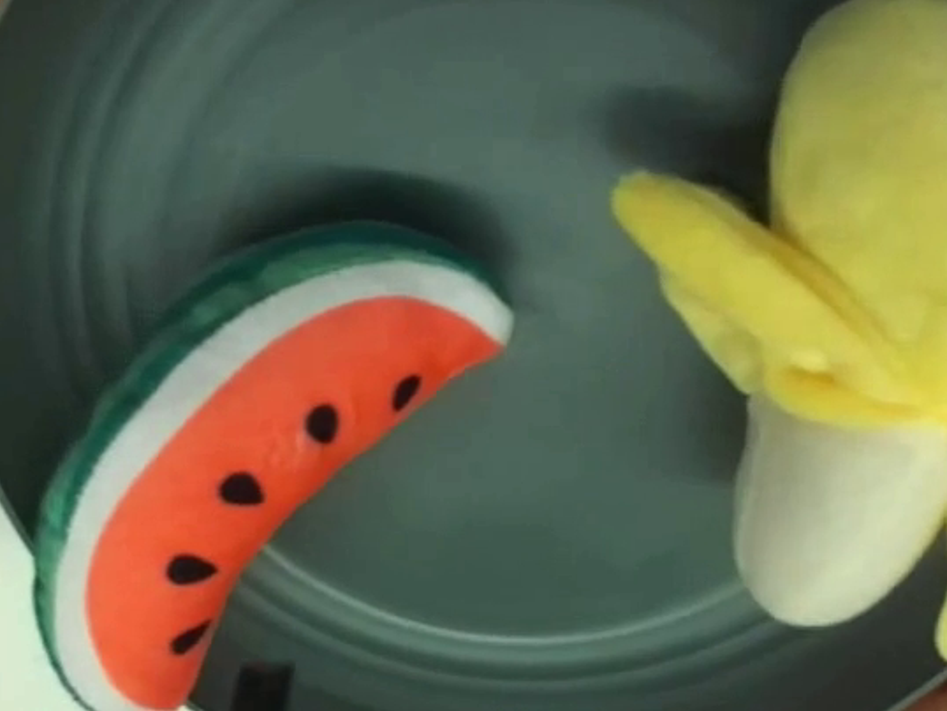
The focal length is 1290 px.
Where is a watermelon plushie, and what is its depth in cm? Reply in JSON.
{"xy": [314, 340], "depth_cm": 26.1}
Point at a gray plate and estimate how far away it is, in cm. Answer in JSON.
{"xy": [266, 73], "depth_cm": 27.5}
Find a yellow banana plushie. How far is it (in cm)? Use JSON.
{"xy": [877, 310], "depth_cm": 23.9}
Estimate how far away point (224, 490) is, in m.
0.271
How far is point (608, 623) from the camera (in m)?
0.346
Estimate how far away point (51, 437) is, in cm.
30.8
